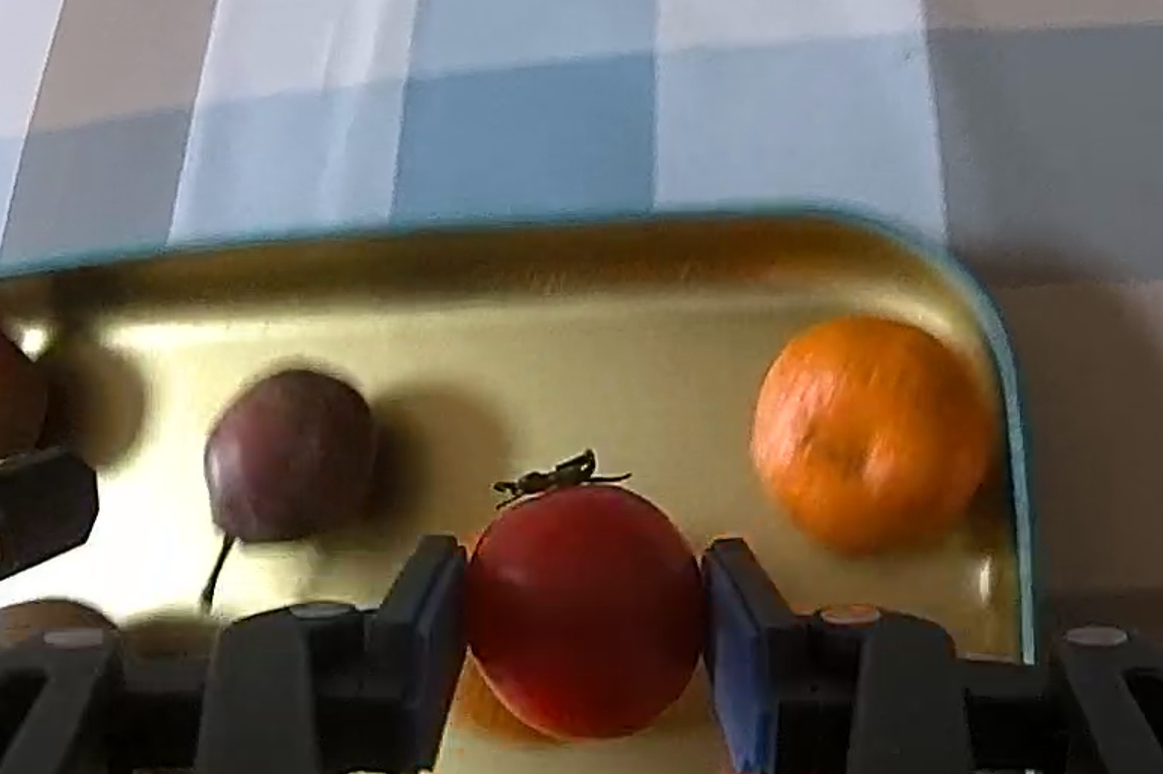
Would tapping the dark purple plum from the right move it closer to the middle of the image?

no

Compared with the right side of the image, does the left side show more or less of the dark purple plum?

more

